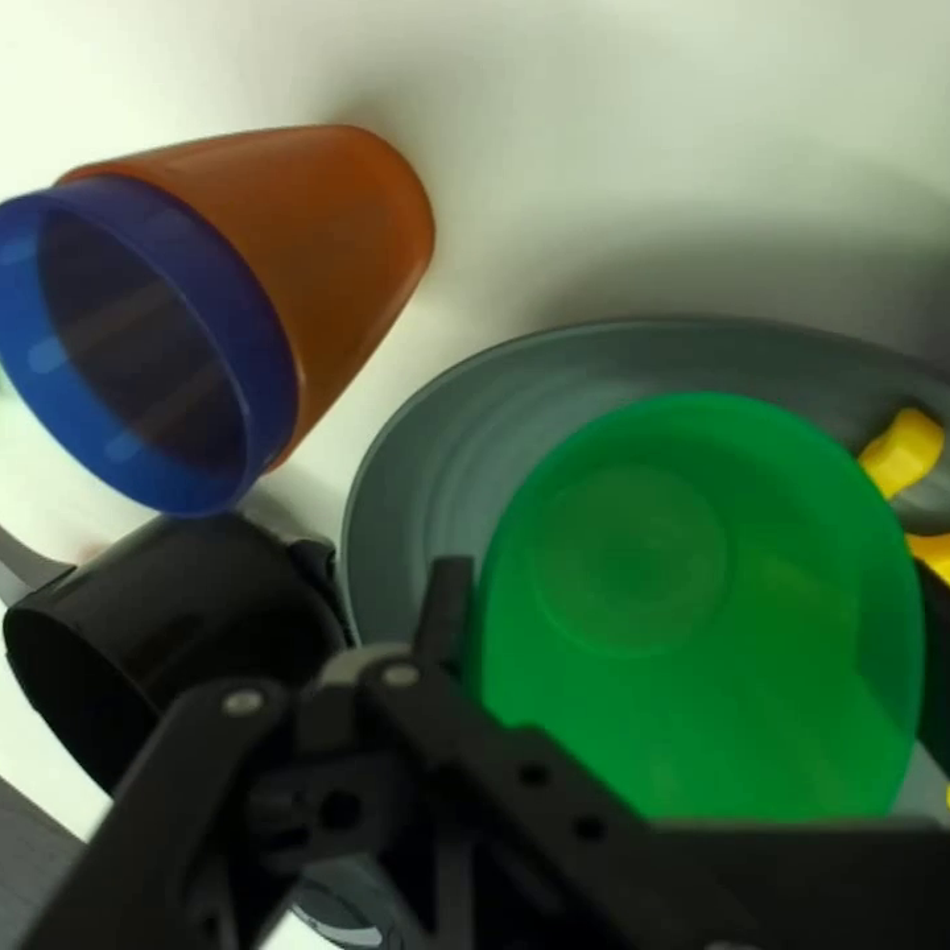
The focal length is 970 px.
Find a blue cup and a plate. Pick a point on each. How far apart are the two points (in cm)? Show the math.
Blue cup: pixel (239, 318), depth ≈ 19.1 cm
Plate: pixel (455, 488), depth ≈ 29.7 cm
Offset in the image plane ≈ 5.3 cm
Depth offset = 29.7 - 19.1 = 10.6 cm
Straight-line distance = √(offset in the image plane² + depth offset²) = √(5.3² + 10.6²) = 11.9 cm
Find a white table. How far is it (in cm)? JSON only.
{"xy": [666, 79], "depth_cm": 20.8}
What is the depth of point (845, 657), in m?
0.16
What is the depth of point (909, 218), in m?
0.20
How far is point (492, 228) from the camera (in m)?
0.25
